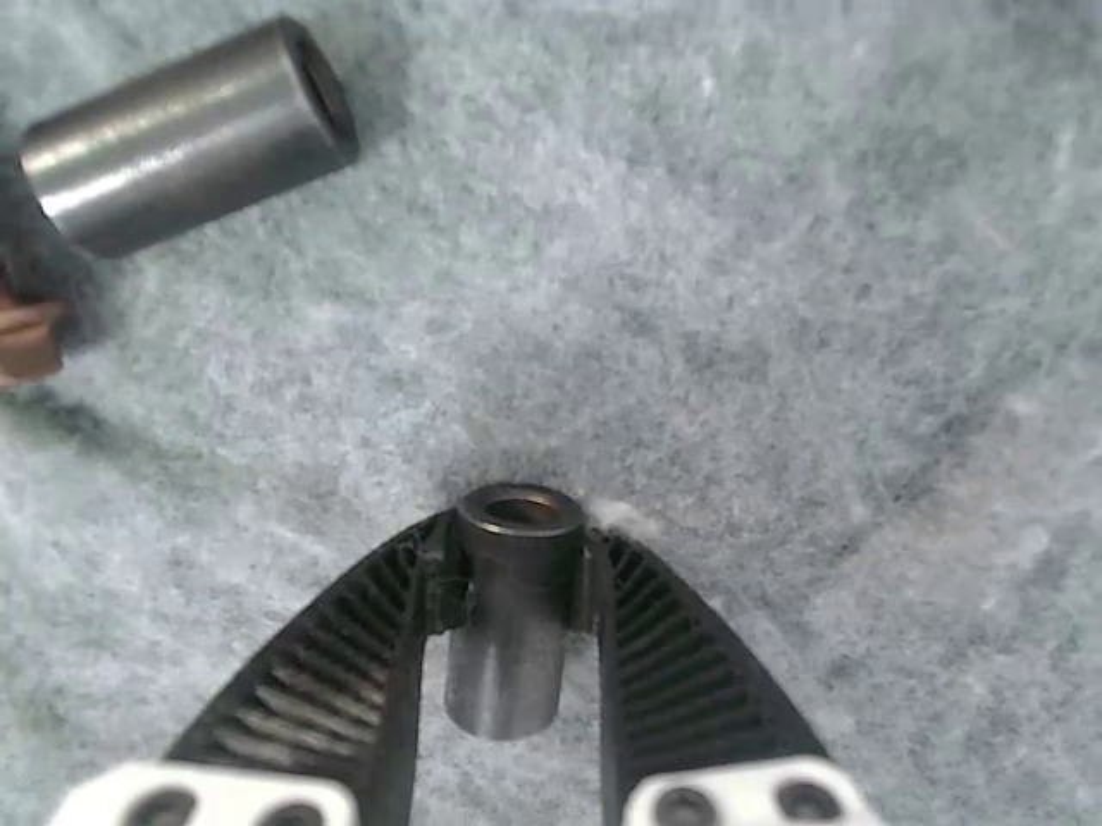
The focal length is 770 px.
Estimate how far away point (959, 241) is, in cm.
11.2
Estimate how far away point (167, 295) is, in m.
0.113
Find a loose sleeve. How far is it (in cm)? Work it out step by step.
Position in the image: (179, 138)
Edges: (42, 207), (337, 80)
Span in pixels = sqrt((337 - 42)^2 + (207 - 80)^2) = 321 px
True span ≈ 3.9 cm
Depth = focal length * true span / span in pixels = 770 * 3.9 / 321 = 9.4 cm
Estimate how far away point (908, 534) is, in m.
0.125
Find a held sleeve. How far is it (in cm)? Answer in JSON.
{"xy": [510, 637], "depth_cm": 11.2}
